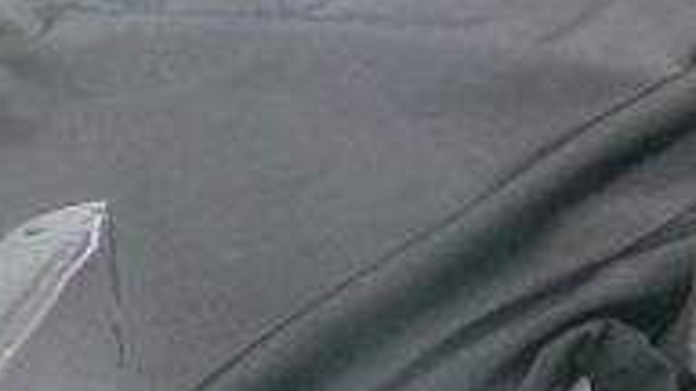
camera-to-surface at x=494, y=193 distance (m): 0.18
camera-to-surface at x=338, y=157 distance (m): 0.19
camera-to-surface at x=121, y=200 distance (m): 0.19
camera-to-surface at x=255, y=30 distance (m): 0.23
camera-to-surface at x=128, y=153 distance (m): 0.20
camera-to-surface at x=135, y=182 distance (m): 0.20
